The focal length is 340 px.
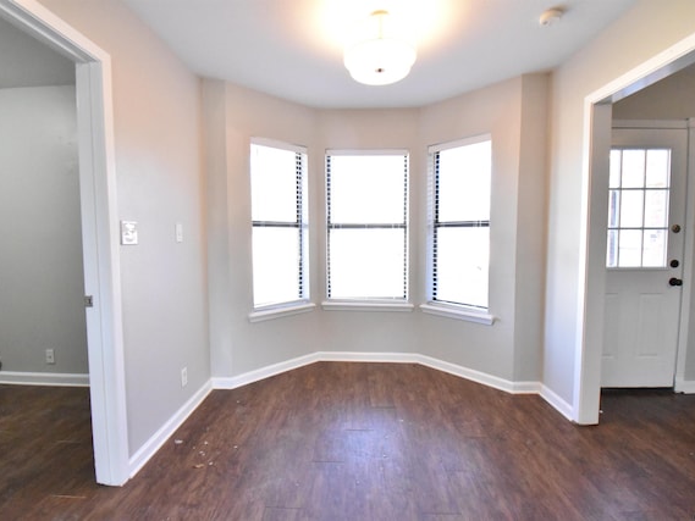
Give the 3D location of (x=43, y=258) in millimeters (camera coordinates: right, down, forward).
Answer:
(-2524, -20, 2794)

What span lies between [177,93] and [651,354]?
412 cm

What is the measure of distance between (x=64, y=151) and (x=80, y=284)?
1.09 meters

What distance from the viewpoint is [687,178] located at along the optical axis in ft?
8.68

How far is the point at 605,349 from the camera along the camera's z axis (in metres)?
2.77

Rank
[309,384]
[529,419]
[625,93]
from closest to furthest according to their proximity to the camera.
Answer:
[625,93] → [529,419] → [309,384]

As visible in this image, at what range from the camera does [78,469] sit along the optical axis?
1.87 meters

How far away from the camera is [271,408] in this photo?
8.34 ft

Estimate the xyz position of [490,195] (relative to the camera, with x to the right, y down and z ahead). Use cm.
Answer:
(121, -55, 290)

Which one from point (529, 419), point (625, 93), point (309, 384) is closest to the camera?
point (625, 93)

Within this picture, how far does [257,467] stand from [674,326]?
3.30 meters

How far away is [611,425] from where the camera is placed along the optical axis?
232 cm

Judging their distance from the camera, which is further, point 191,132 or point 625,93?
point 191,132

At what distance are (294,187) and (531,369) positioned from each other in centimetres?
259

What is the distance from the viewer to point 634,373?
9.14ft

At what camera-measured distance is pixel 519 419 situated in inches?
94.6

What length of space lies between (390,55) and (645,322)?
112 inches

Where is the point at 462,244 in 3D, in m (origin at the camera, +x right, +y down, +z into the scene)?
(1.05, -0.14, 3.12)

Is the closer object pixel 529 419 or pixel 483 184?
pixel 529 419

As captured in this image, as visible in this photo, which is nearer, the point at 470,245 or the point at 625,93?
the point at 625,93

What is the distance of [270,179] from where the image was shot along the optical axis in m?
3.04

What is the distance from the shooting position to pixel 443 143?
3122 millimetres

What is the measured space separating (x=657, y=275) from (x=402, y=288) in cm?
203
